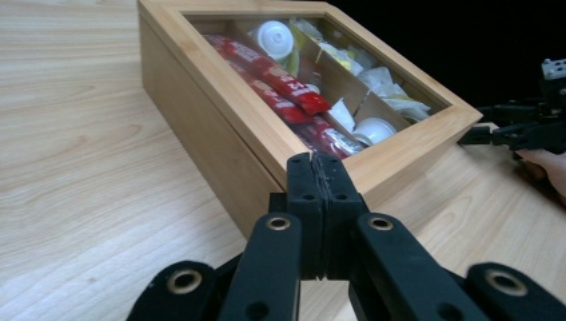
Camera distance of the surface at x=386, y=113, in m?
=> Roughly 0.265 meters.
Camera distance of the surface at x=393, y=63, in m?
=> Roughly 0.304 meters.
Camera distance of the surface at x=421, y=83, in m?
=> Roughly 0.282 meters.
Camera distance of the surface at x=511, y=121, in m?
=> Roughly 0.405 meters.
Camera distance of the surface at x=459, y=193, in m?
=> Roughly 0.334 meters.
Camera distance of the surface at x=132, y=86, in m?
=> Roughly 0.286 meters.
